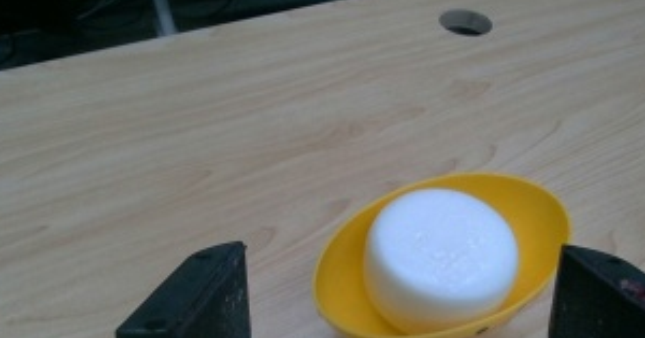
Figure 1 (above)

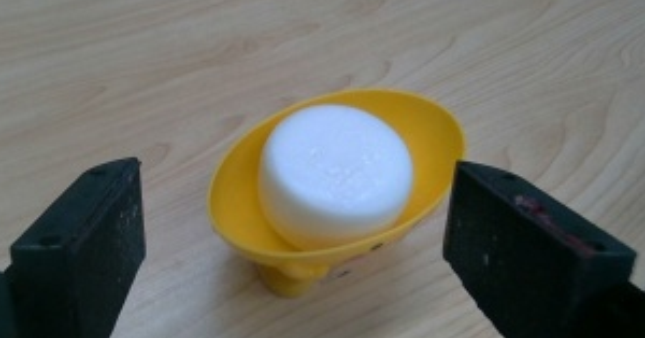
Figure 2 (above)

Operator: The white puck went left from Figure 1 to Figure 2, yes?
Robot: yes
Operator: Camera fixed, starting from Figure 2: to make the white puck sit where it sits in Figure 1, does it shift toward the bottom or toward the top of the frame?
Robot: toward the bottom
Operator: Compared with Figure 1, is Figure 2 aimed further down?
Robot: yes
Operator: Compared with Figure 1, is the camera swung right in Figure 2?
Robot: yes
